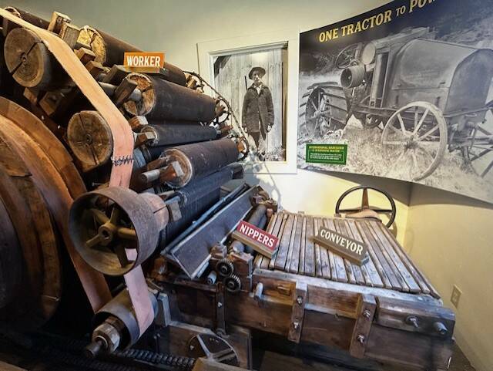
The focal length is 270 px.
Say the depth of the metal roller seen at (116, 227).
[A] 0.41 meters
[B] 0.29 meters
[C] 0.59 meters
[D] 0.84 meters
-> [D]
The dark gray roller seen at (170, 101) and the metal handwheel: which of them is farther from the lens?
[A] the metal handwheel
[B] the dark gray roller
-> [A]
Does the gap between the lens and the framed photograph seen at (258, 92) exceed 2.8 meters?
[A] Yes
[B] No
-> [B]
Depth-wise, the point at (309, 96) or the point at (344, 295): which comes first?
[A] the point at (309, 96)
[B] the point at (344, 295)
-> [B]
Give the depth of the point at (337, 126) relative to the camera.
[A] 3.12 meters
[B] 1.93 meters
-> [B]
Is the point at (189, 59) more than 4.1 meters from where the picture was taken?
[A] No
[B] Yes
-> [A]
